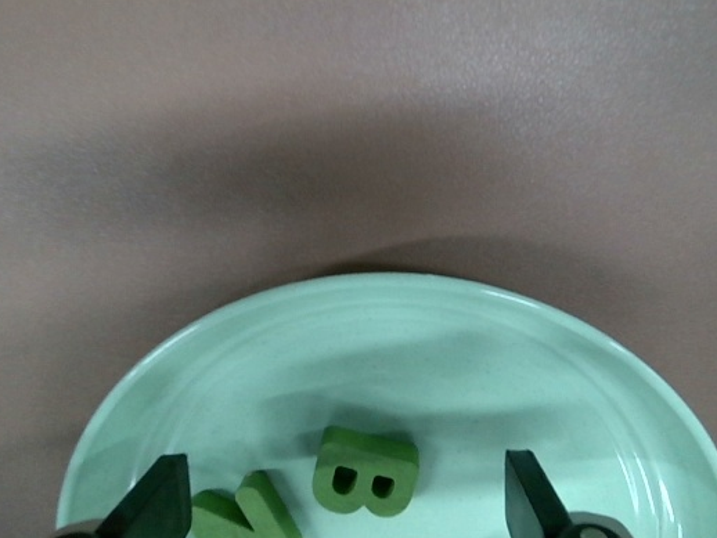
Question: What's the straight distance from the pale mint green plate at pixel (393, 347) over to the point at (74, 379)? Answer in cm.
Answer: approx. 10.5 cm

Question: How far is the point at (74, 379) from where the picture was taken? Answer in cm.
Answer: approx. 17.6 cm

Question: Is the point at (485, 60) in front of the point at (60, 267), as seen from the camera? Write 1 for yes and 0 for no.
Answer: 1

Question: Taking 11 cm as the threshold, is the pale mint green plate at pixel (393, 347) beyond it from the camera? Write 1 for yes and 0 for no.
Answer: 1

